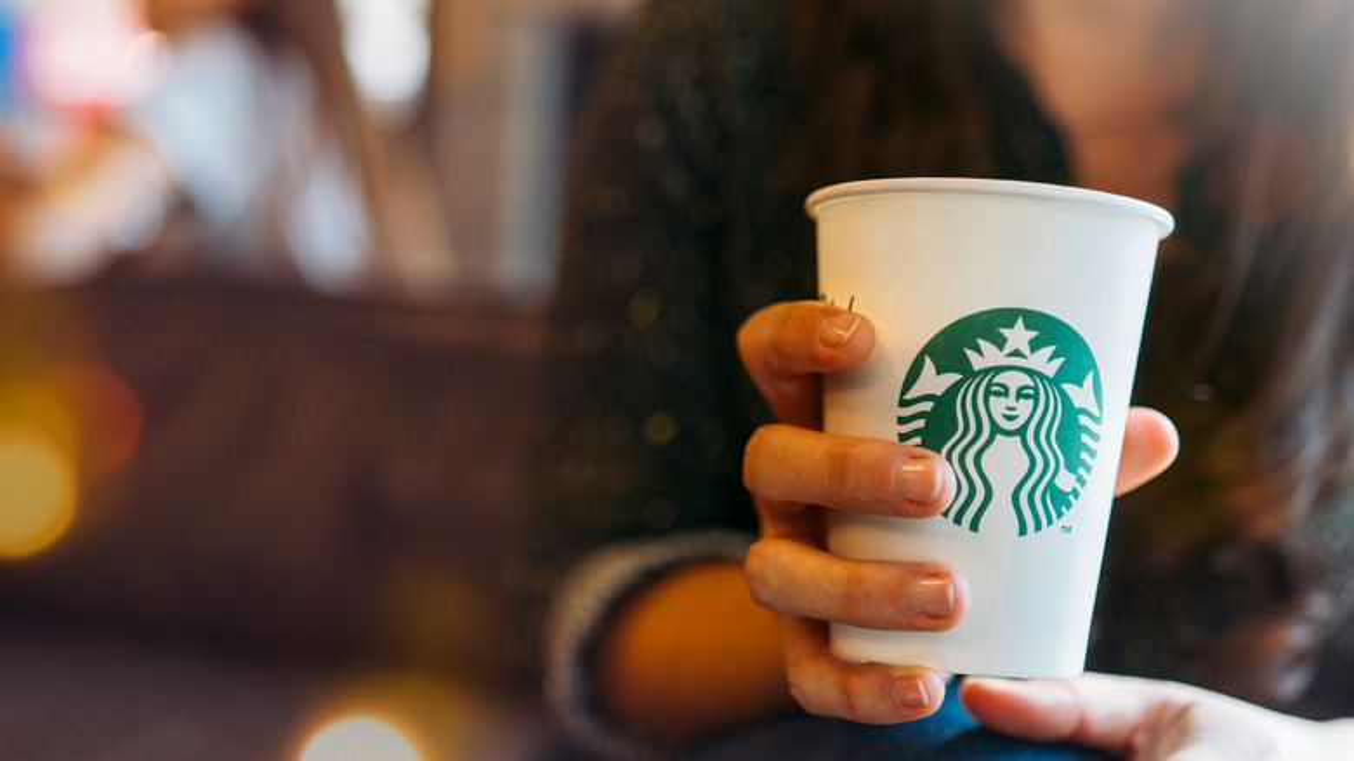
The estimated width of the green siren logo at (1007,417) is 5.5 cm.
The longest side of the cup lip is approximately 8.7 cm.
From the viewpoint of this photo, the green siren logo at (1007,417) is 30.0 cm away.
